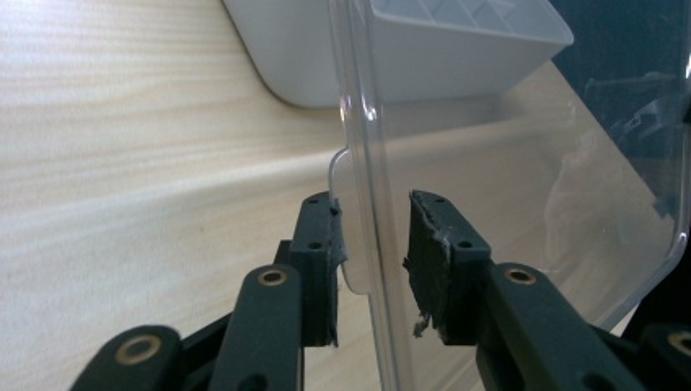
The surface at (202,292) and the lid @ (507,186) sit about 169mm from each other.
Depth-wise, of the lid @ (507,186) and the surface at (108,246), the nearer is the surface at (108,246).
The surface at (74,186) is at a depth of 142mm.
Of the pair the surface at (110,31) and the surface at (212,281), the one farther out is the surface at (110,31).
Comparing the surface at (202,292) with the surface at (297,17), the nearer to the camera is the surface at (202,292).
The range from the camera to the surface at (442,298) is 79mm.
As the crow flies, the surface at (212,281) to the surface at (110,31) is 142mm.
